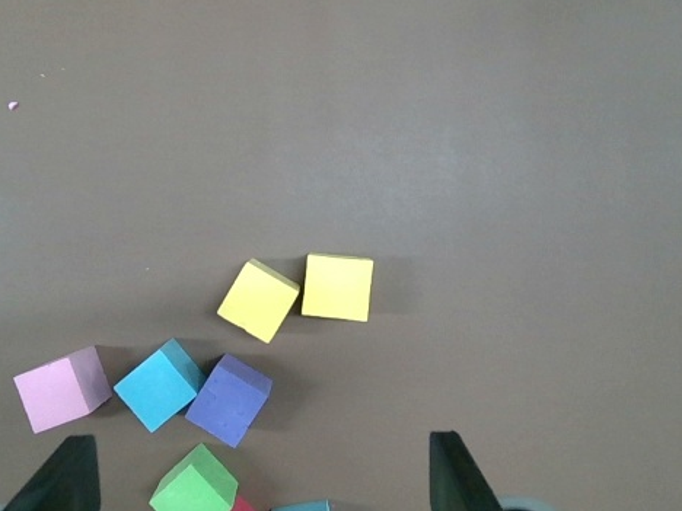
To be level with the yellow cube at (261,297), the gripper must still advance 37.7 cm.
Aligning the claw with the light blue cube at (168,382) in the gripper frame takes 11.6 cm to the left and 12.7 cm down.
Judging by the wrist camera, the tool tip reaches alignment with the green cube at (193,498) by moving down.
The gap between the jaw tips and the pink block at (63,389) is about 44.7 cm.
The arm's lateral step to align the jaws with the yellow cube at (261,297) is 2.5 cm to the left.
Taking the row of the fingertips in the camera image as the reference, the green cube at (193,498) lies below it.
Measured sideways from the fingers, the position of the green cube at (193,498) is 9.3 cm to the left.
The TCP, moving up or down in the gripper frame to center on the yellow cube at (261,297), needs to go 4.4 cm down.
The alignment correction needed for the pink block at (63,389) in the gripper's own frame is 21.7 cm to the left and 13.3 cm down.
